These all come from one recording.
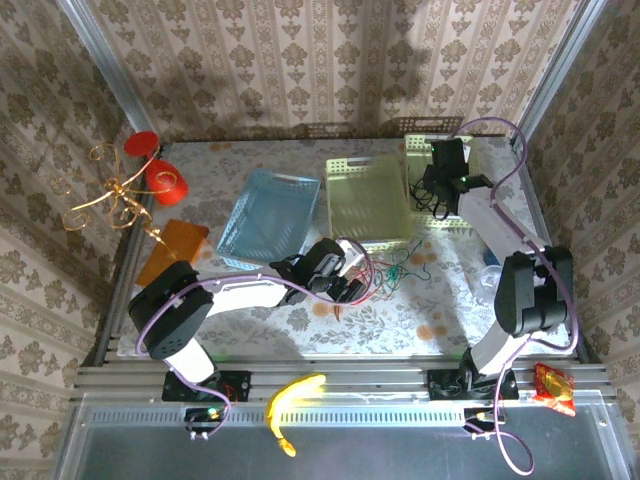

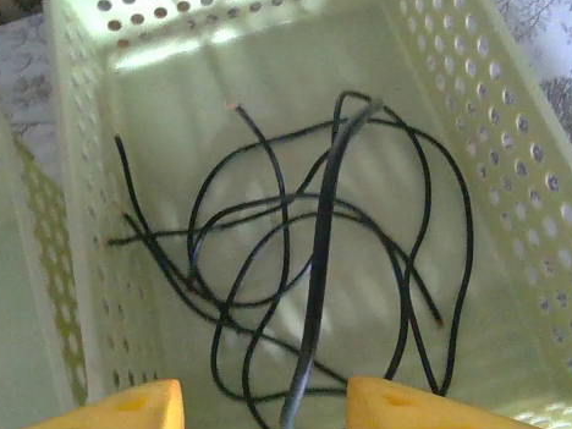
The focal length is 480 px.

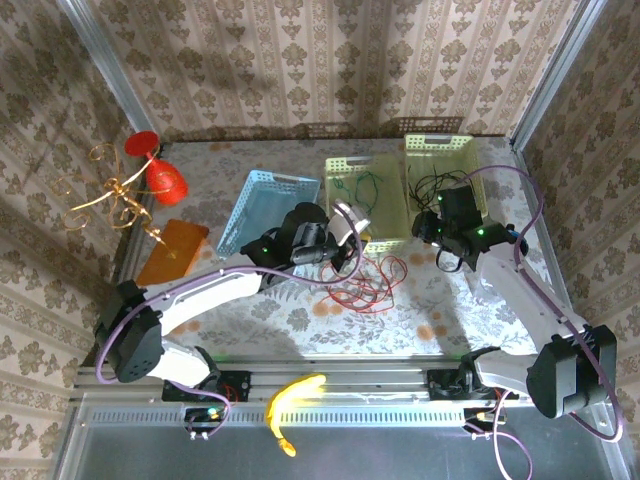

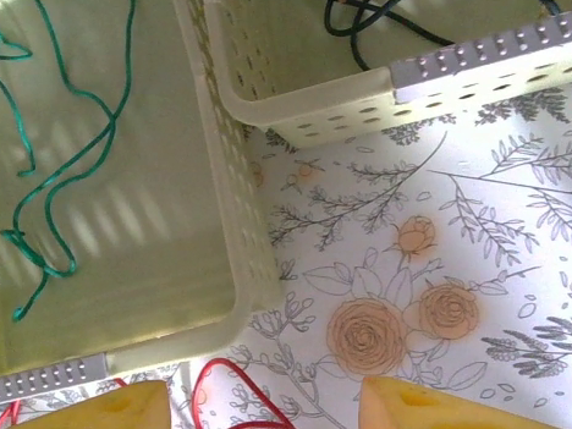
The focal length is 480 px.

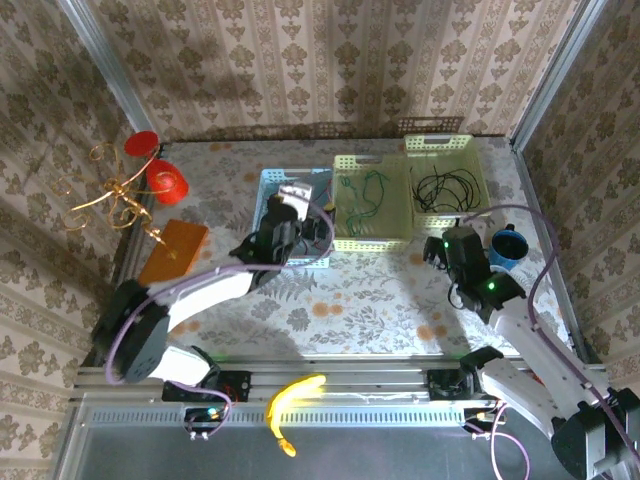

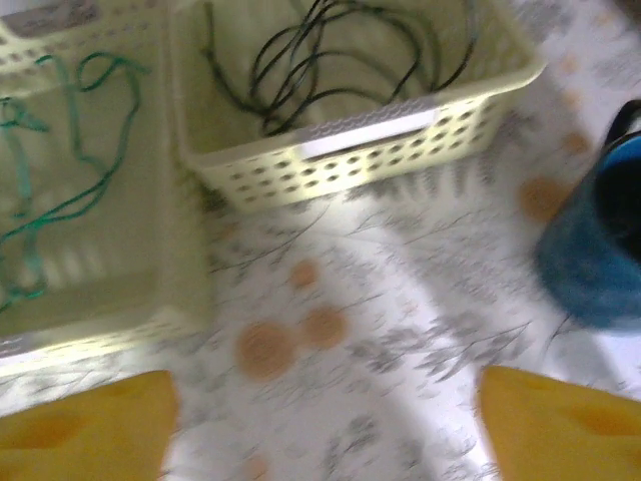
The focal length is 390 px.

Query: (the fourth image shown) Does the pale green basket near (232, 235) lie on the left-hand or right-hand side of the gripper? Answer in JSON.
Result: {"result": "left"}
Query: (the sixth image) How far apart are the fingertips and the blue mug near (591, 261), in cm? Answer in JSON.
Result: {"result_cm": 16.0}
